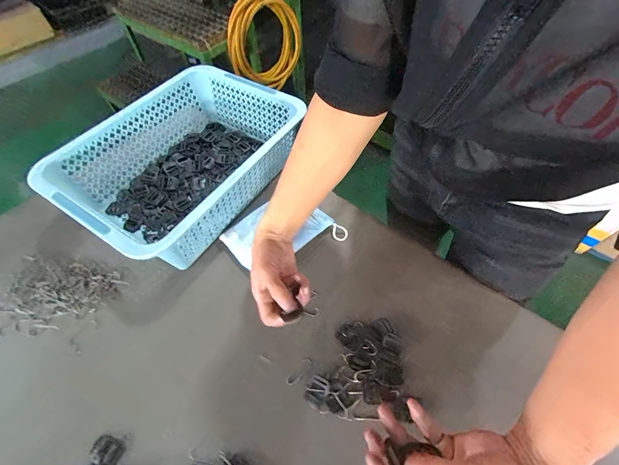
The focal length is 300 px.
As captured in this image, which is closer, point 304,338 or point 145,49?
point 304,338

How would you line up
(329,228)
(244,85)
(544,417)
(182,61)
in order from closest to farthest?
(544,417) → (329,228) → (244,85) → (182,61)

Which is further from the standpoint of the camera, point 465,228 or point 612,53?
point 465,228

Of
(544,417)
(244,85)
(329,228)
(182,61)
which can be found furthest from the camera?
(182,61)

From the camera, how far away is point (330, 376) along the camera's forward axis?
40.1 cm

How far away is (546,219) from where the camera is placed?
358mm

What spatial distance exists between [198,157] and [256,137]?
0.434 ft

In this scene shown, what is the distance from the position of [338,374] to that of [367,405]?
5.2 cm

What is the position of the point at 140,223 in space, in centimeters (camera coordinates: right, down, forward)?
(-30.6, -1.7, 54.4)

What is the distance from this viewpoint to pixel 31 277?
1.636 feet

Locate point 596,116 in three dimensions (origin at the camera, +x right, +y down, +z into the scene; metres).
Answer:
(0.177, -0.071, 0.180)

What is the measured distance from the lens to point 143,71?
1.725 m

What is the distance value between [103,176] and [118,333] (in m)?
0.294

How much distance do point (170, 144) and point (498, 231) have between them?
2.079ft

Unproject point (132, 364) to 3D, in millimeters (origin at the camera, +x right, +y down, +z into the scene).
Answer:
(-247, 185, 417)

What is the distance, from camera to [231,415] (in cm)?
38.5

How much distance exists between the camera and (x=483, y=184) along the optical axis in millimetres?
354

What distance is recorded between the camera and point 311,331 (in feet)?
1.458

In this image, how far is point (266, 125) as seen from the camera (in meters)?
0.627

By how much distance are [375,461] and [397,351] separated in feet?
0.587

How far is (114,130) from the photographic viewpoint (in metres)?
0.546

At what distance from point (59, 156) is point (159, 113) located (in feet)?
0.636
